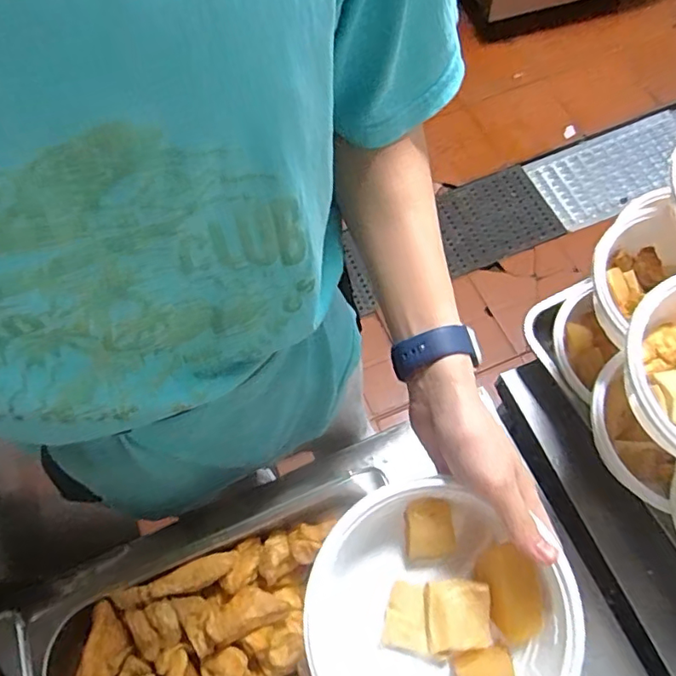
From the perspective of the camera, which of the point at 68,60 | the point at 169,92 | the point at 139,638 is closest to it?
the point at 68,60

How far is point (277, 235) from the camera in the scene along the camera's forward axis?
298 millimetres

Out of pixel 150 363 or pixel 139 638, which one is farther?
pixel 139 638

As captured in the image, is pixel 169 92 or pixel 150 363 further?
pixel 150 363

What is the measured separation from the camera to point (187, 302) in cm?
30.9

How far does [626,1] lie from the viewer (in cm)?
215.9

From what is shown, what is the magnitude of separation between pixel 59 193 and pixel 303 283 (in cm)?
15.1

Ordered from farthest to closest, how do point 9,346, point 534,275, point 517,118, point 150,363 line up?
1. point 517,118
2. point 534,275
3. point 150,363
4. point 9,346

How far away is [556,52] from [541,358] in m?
1.918

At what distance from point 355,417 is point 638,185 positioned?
1.526 meters

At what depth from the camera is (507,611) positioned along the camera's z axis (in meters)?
0.355

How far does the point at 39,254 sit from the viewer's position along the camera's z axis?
0.767ft

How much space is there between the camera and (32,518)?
617 millimetres

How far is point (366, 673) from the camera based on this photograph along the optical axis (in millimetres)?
372

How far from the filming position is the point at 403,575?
1.279 ft

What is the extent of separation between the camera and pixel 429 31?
0.346 metres

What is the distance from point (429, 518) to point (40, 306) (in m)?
0.277

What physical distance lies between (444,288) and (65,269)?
239 mm

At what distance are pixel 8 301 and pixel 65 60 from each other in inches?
4.18

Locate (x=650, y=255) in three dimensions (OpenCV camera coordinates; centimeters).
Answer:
(32.3, -8.3, 55.2)

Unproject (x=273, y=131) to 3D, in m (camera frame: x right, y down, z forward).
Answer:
(-0.029, -0.094, 0.252)

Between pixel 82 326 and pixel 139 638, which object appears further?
pixel 139 638

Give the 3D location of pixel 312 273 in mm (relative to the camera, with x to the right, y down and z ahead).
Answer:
(-16, -39, 338)
